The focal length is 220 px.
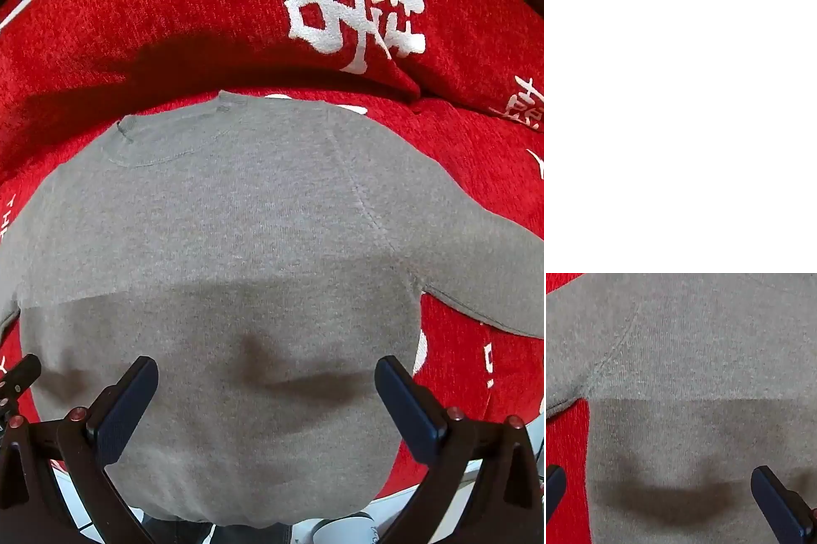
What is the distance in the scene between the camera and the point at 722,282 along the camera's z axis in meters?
0.209

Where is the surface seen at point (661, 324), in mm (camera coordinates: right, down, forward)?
(-17, -79, 196)

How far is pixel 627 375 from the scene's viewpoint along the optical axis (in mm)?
184

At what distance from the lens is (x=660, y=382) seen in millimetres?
187

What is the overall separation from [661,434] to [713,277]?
174 millimetres

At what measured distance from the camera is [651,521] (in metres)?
0.171

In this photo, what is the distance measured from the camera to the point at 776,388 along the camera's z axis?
19.1 centimetres

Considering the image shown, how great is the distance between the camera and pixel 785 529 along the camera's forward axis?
0.241 ft

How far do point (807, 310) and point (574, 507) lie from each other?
32.8cm

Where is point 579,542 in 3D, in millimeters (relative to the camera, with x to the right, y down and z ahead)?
(-100, 139, 180)

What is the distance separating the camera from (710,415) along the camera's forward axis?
7.28 inches

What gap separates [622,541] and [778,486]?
151 millimetres

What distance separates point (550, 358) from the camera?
187 millimetres

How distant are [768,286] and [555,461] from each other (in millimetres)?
296

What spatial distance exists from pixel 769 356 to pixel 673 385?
0.318 ft

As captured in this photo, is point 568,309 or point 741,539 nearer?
point 741,539

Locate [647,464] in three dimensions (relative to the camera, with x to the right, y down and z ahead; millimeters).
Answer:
(-28, 47, 177)

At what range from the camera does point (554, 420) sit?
0.627 feet

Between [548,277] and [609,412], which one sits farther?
[548,277]

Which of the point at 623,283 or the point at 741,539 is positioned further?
the point at 623,283
